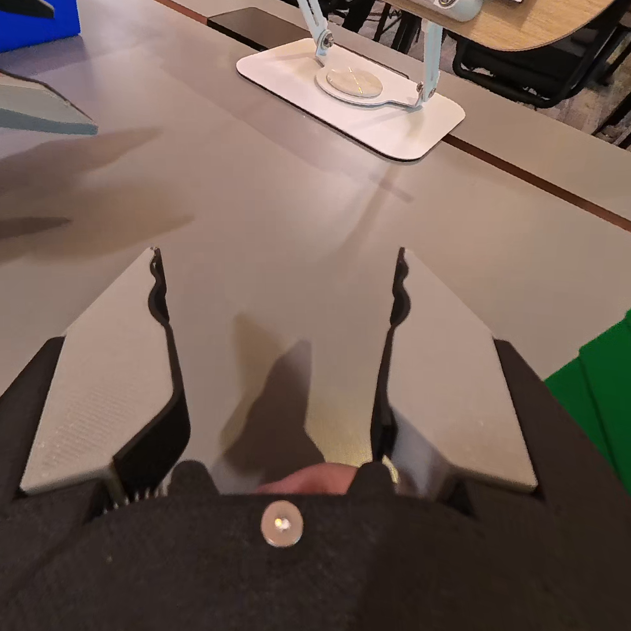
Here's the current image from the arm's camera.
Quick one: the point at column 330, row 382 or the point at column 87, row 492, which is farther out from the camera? The point at column 330, row 382
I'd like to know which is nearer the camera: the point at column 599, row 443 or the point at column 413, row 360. The point at column 413, row 360
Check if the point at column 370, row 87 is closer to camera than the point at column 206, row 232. Nope
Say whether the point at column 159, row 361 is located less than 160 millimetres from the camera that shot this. Yep
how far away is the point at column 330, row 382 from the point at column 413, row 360 Approximately 110 millimetres
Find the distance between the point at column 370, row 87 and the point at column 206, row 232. Approximately 273 millimetres
